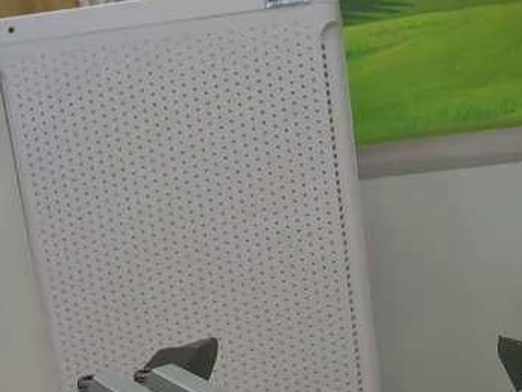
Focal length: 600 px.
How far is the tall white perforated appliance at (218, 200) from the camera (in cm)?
98.8
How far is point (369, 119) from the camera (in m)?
1.441
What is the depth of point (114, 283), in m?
0.985
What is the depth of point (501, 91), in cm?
140.7
